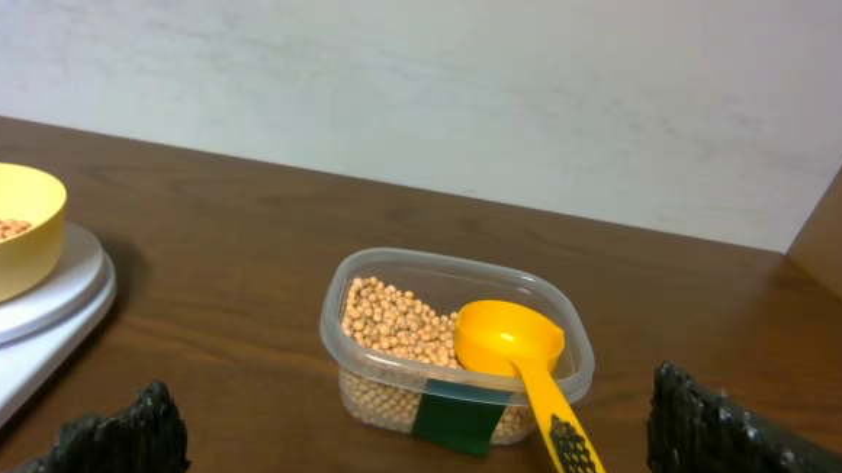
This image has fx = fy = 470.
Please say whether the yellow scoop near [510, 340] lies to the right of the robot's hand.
Yep.
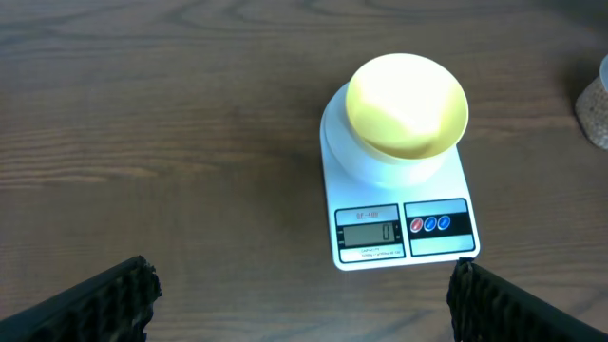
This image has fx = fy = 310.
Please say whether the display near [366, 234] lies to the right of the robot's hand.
Yep.
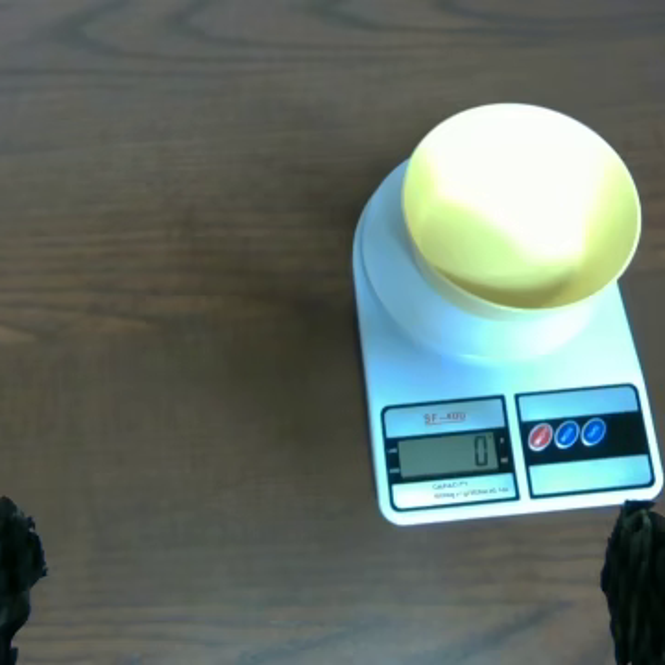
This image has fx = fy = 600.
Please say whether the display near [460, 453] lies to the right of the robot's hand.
Yep.
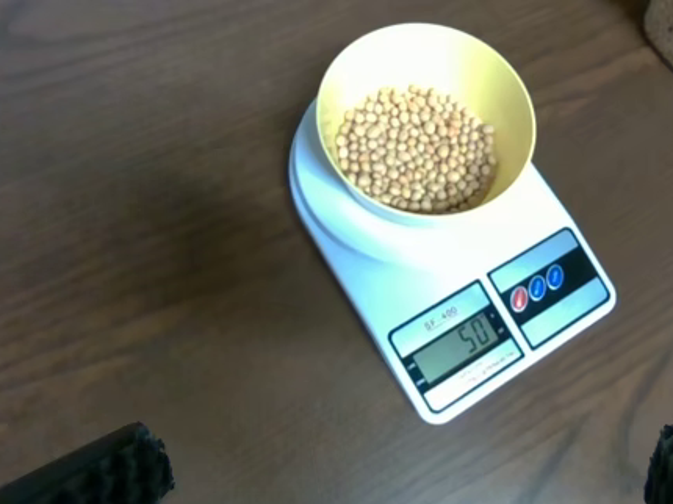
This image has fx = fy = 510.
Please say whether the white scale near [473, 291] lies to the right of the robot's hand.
Yep.
